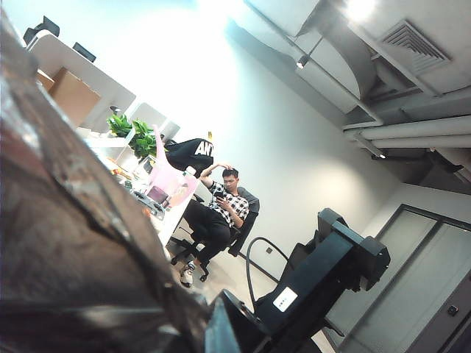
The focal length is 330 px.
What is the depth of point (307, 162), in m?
5.422
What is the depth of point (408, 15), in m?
3.163
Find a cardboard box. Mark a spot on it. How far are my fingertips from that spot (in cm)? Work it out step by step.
Where the fingertips would meet: pixel (209, 311), depth ≈ 9.5 cm
Cardboard box: pixel (72, 95), depth ≈ 126.1 cm
Ahead = object depth - fingertip depth = 126.1 - 9.5 = 116.6 cm
Right of the fingertips ≈ -62.6 cm
Down from the fingertips ≈ -34.8 cm
Straight-line distance = √(ahead² + right² + down²) = √(116.6² + (-62.6)² + (-34.8)²) = 136.8 cm
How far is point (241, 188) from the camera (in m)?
4.187
